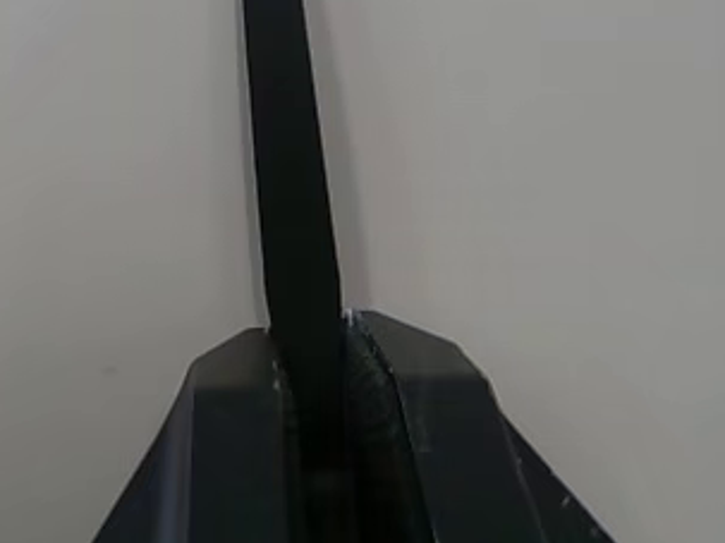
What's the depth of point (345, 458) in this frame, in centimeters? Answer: 9.3 centimetres
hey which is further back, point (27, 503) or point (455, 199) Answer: Point (455, 199)
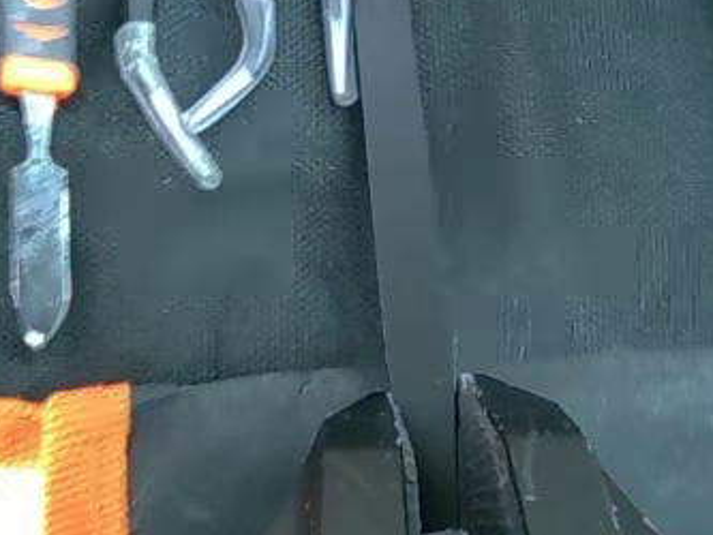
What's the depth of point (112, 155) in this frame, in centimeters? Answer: 12.1 centimetres
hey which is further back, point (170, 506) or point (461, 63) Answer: Point (461, 63)
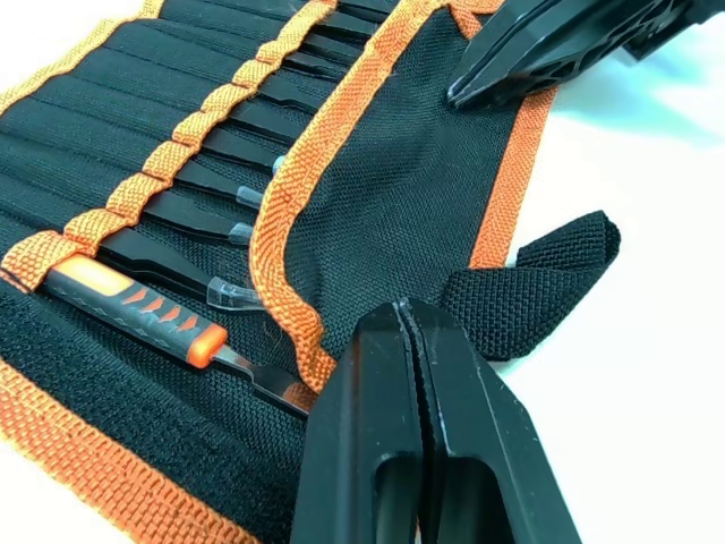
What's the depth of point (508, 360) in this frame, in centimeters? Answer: 10.4 centimetres
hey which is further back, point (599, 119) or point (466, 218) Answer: Point (599, 119)
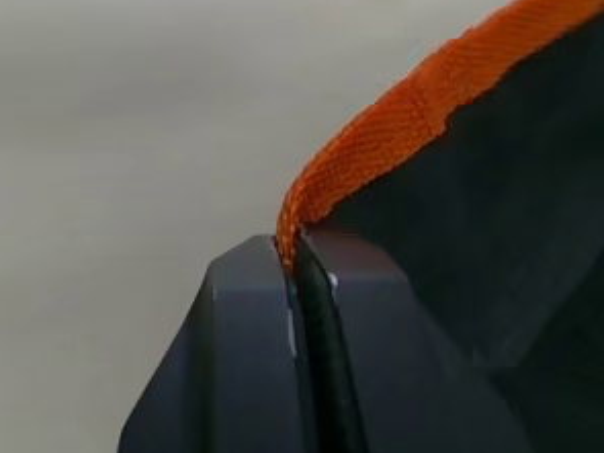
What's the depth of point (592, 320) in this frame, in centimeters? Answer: 14.2 centimetres
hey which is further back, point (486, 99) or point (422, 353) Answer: Point (486, 99)
